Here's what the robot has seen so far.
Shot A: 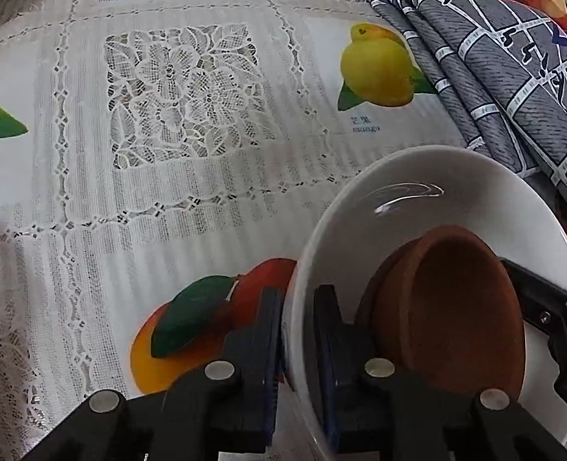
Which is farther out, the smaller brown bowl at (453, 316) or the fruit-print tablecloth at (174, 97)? The fruit-print tablecloth.
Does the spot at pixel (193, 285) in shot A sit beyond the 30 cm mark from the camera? No.
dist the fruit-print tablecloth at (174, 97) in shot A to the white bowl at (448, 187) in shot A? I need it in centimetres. 12.6 cm.
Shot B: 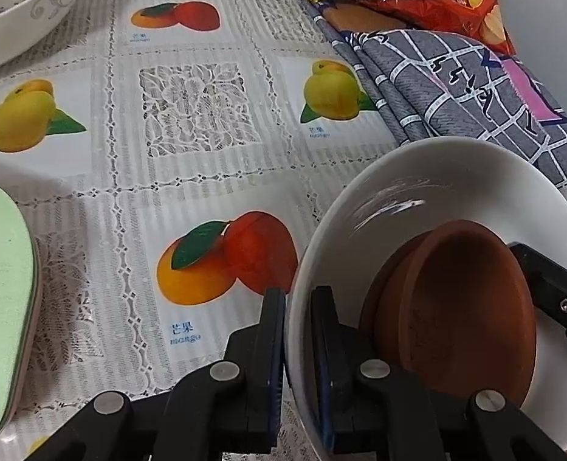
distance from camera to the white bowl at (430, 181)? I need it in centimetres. 12.1 cm.
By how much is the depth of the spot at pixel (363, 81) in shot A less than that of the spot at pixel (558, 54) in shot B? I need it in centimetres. 21.0 cm.
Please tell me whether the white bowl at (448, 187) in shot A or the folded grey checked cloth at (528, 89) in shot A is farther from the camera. The folded grey checked cloth.
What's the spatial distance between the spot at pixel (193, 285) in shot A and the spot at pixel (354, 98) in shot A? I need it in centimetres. 12.9 cm.
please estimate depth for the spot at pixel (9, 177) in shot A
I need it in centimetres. 12.9 cm.
